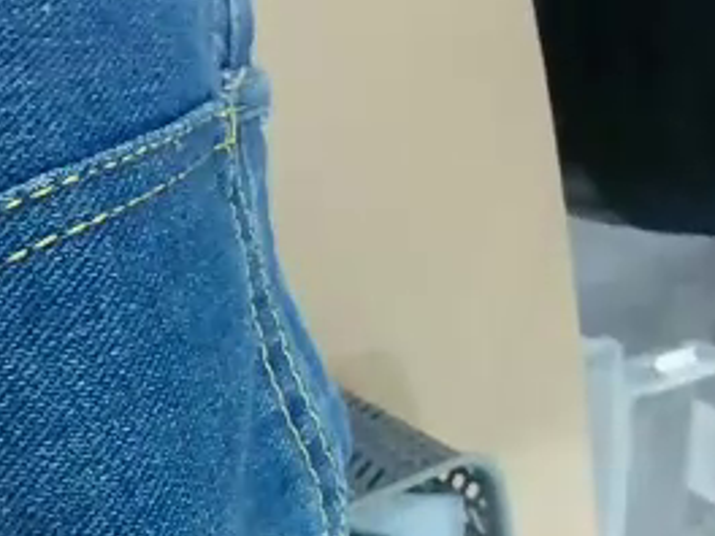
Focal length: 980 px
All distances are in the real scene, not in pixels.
The point at 215,244 to the point at 74,304, how far? -> 0.9 inches
Which object has the greater depth, the point at 215,185 or the point at 326,475? -> the point at 326,475
What's the distance from my viewpoint to the point at 510,123? -> 21.9 inches
Depth estimate for the point at 88,9, please. -> 4.6 inches
How much distance lies between the point at 488,177 and the point at 326,475, point to point? -> 16.4 inches
